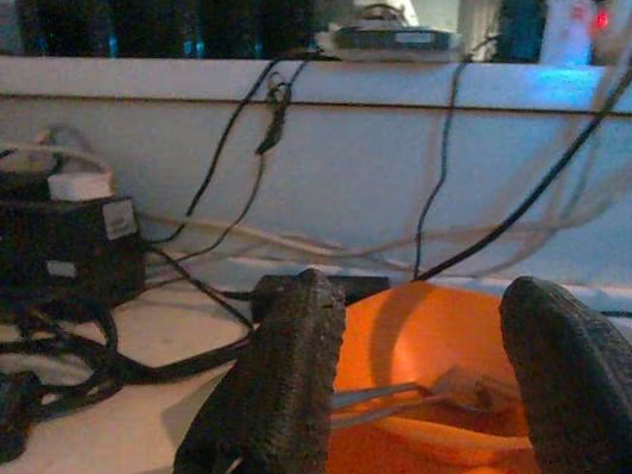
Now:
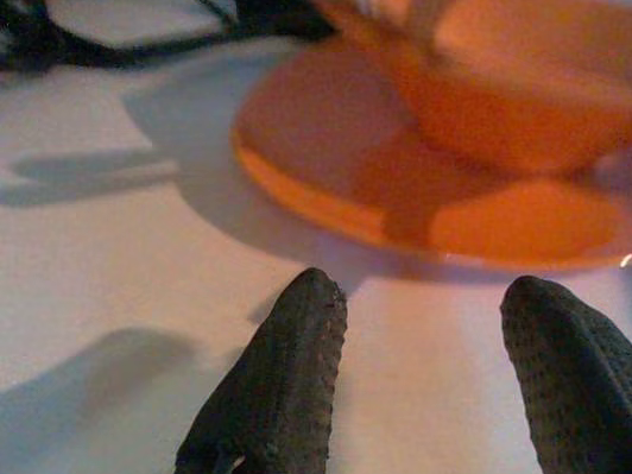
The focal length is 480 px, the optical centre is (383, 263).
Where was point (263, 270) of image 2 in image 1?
out of view
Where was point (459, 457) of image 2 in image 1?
out of view
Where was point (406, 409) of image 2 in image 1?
out of view
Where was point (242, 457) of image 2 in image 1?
on the gripper
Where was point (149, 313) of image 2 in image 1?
out of view
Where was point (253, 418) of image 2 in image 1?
on the gripper
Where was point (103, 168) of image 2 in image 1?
out of view
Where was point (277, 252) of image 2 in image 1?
out of view
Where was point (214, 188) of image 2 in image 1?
out of view
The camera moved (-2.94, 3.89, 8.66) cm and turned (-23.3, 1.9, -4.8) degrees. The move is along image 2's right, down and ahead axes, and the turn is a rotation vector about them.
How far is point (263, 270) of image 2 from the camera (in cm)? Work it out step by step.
Same point in image 1: out of view, so can't triangulate
Estimated depth ≈ 16.5 cm
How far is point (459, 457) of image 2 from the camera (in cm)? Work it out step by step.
Same point in image 1: out of view, so can't triangulate
Estimated depth ≈ 12.2 cm
